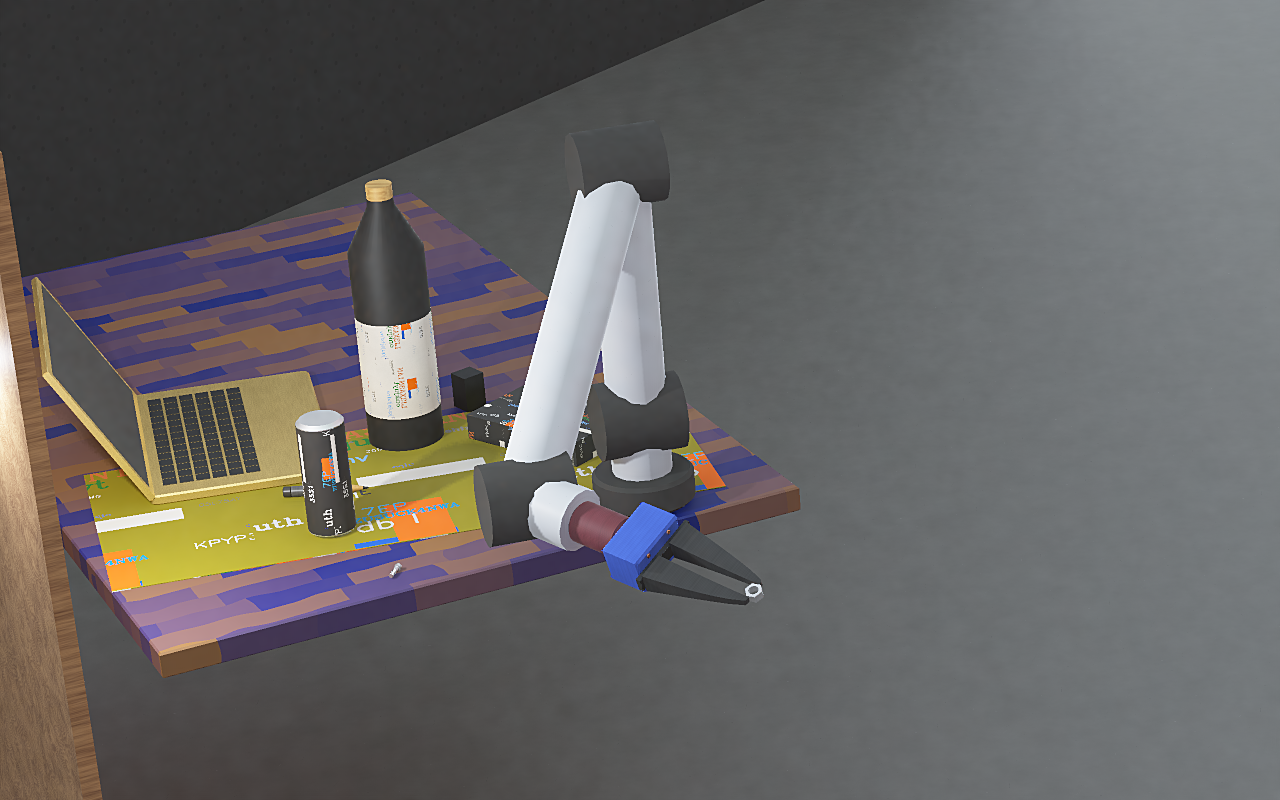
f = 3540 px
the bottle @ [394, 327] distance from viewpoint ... 4.0 metres
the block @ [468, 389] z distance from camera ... 4.2 metres
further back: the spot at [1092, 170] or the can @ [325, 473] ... The spot at [1092, 170]
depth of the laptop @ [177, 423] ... 4.2 metres
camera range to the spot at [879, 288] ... 6.4 metres
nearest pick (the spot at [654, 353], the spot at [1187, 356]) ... The spot at [654, 353]
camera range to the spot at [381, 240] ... 4.0 metres
